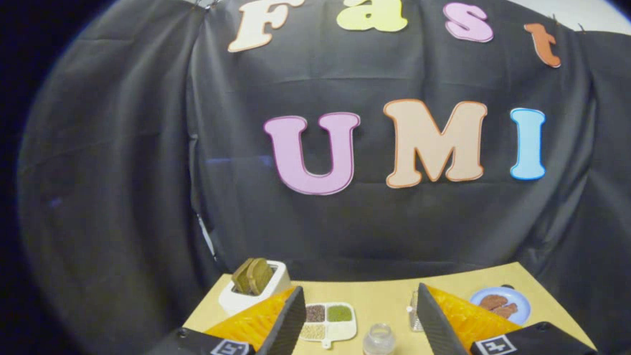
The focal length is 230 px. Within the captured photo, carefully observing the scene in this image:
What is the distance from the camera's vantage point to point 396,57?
610mm

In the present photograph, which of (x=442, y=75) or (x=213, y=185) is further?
(x=213, y=185)

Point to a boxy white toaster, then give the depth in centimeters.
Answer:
(242, 303), 42.2 centimeters

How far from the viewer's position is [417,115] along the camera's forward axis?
0.639 m

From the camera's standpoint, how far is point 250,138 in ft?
2.517

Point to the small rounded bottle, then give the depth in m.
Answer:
[378, 348], 0.276 m

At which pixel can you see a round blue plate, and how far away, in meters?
(523, 307), 0.342 meters

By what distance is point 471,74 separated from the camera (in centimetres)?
57.2

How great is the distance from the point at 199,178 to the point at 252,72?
46.8cm

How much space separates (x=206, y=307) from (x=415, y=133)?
899 mm

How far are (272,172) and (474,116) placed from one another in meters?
0.690

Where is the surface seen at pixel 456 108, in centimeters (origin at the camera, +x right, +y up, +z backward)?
(42.2, 26.2, -60.9)

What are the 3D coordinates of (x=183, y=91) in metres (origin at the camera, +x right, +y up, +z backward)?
(-0.531, 0.387, -0.750)

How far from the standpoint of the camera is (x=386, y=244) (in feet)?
2.466

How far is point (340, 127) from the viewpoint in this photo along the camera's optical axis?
69.6 cm

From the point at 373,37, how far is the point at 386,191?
0.581m

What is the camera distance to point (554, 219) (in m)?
0.572

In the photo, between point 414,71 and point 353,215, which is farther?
point 353,215

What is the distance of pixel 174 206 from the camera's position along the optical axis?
0.754 m
